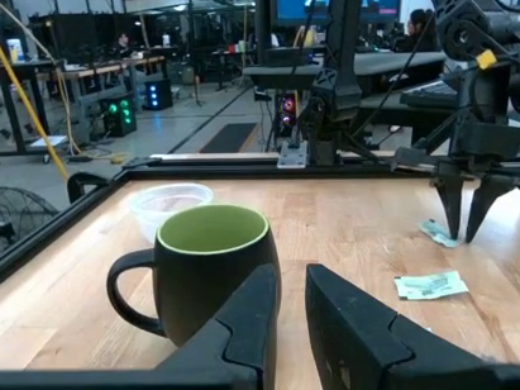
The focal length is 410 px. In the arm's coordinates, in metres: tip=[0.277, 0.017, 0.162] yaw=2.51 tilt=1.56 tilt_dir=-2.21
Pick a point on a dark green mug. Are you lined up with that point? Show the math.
Dark green mug: at (208, 271)
Where the gripper would land if lowered vertically: below the picture
Offset right in the picture ≈ -0.041 m
Offset up in the picture ≈ 0.145 m
Picture right, in the arm's axes = (cos(yaw), sin(yaw)) = (cos(2.51), sin(2.51)) = (-0.807, 0.590)
Picture up, in the arm's axes = (-sin(yaw), cos(yaw)) = (-0.590, -0.807)
Move = offset right × picture right + offset up × picture up = -0.041 × (-0.807, 0.590) + 0.145 × (-0.590, -0.807) = (-0.052, -0.141) m
New position = tip + move = (0.277, 0.017) + (-0.052, -0.141) = (0.225, -0.124) m
Distance to move = √((-0.052)² + (-0.141)²) = 0.150 m
Lined up (within 0.02 m)? 0.150 ≥ 0.02, so no
